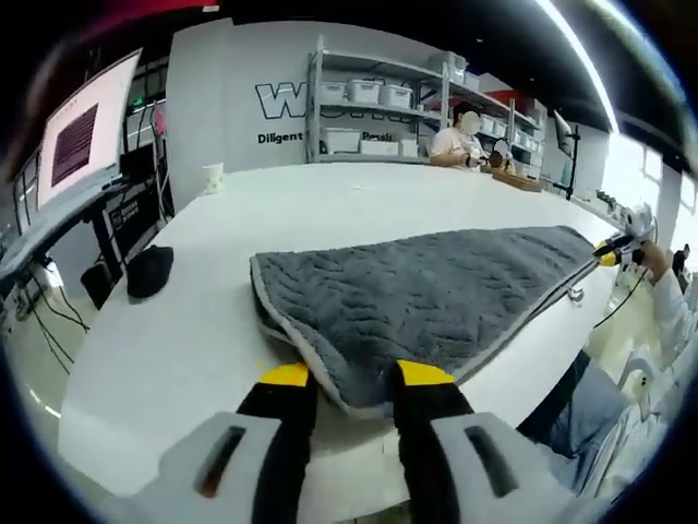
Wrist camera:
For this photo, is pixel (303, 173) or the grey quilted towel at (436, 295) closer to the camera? The grey quilted towel at (436, 295).
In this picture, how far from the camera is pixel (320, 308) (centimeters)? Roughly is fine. 17 centimeters.
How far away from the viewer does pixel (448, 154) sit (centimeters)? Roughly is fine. 147 centimeters.
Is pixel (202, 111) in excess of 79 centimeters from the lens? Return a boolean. True
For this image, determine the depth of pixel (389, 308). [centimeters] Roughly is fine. 18 centimeters.
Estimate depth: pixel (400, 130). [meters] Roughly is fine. 2.78 meters.
